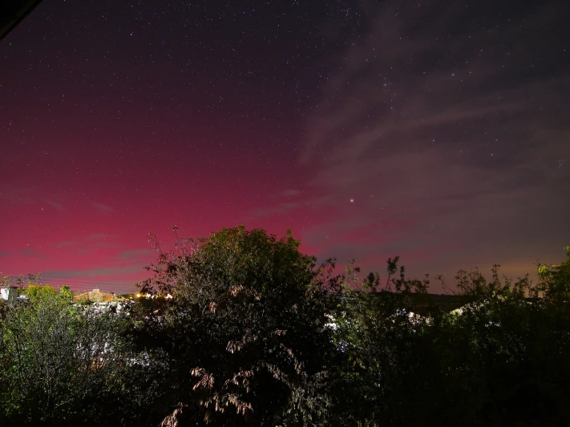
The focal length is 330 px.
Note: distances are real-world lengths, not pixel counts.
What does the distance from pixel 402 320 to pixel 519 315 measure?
262 centimetres

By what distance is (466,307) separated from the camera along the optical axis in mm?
9593

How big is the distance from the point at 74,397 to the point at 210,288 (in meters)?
4.67

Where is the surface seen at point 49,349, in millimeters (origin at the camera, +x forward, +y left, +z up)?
(12210, 9043, -5263)

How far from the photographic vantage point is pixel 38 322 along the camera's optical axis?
12734 millimetres

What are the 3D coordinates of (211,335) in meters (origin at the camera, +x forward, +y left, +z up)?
(9.33, 2.13, -3.53)

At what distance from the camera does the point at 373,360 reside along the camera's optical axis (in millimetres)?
8647

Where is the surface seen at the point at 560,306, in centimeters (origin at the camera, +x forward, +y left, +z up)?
(751, -610, -209)

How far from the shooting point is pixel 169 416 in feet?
24.8

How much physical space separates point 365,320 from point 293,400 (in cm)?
278

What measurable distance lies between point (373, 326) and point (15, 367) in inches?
421

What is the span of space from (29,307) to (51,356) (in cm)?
310

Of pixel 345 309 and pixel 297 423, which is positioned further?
pixel 345 309

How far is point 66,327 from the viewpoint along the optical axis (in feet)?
42.7

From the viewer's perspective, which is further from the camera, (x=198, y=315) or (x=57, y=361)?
(x=57, y=361)

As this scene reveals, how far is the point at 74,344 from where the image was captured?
12.7m

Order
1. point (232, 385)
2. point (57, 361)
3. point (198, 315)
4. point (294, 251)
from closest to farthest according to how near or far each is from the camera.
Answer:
point (232, 385), point (198, 315), point (57, 361), point (294, 251)

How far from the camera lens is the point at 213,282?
33.4 ft

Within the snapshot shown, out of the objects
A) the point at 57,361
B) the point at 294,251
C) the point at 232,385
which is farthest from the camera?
the point at 294,251

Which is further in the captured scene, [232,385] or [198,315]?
[198,315]

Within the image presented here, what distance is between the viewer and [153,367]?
9313 millimetres

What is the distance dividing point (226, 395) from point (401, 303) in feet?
16.7

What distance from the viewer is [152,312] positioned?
386 inches
